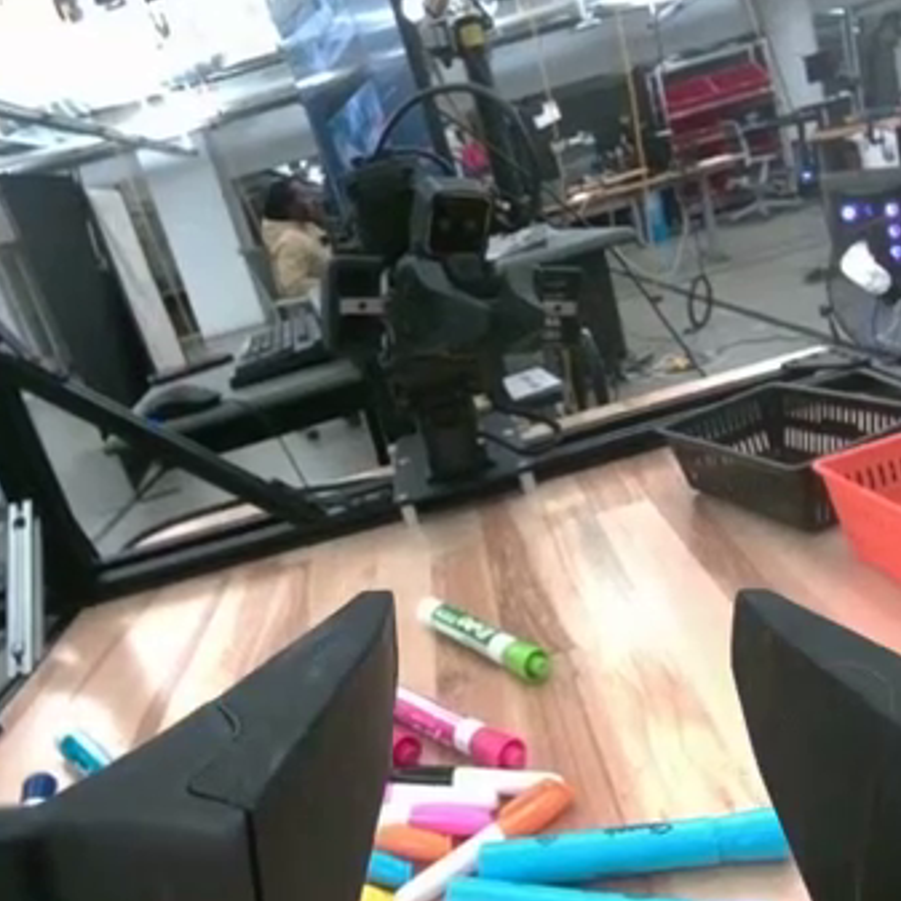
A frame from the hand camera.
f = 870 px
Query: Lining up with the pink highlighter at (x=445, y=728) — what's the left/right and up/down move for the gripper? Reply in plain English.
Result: Needs 2.9 cm left and 21.7 cm down to point at the pink highlighter at (x=445, y=728).
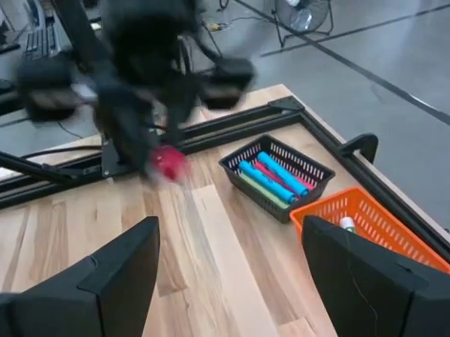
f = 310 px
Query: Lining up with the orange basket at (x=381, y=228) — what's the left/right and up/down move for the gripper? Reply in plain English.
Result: Needs 22.7 cm right and 15.6 cm down to point at the orange basket.
